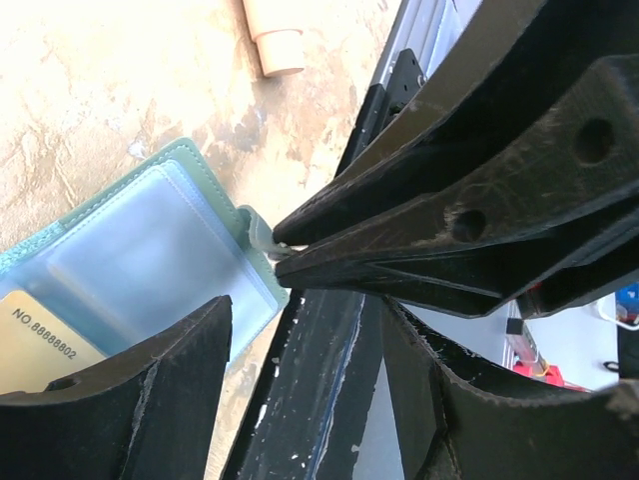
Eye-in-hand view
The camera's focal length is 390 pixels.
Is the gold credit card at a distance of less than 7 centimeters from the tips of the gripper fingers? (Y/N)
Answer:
N
